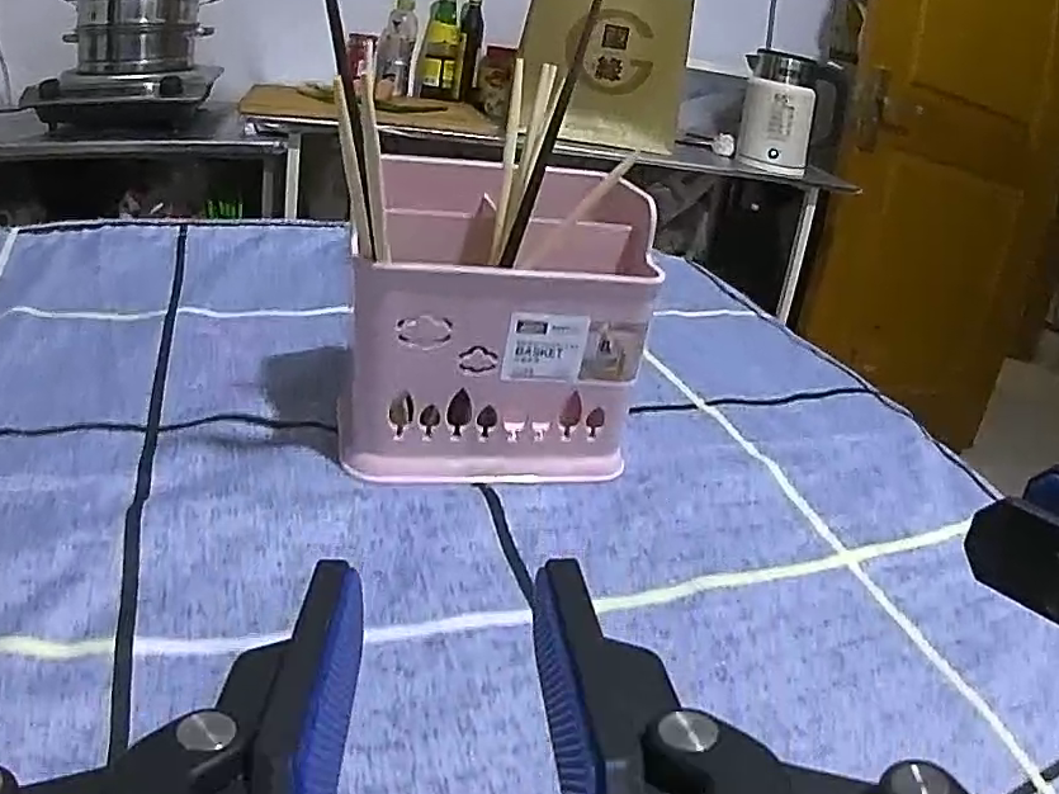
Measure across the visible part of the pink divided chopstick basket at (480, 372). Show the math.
Real span ≈ 13.8 cm
Opposite edges: (353, 314), (645, 340)
Apparent span = √((645 - 353)² + (340 - 314)²) = 293 px
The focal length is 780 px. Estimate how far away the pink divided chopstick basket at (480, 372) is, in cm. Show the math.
Depth = focal length · real span / apparent span = 780 · 13.8 / 293 = 36.7 cm
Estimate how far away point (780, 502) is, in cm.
38.6
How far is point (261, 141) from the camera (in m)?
1.188
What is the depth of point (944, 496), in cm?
40.3
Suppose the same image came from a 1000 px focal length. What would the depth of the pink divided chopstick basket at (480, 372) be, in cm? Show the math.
Depth = focal length · real span / apparent span = 1000 · 13.8 / 293 = 47.1 cm
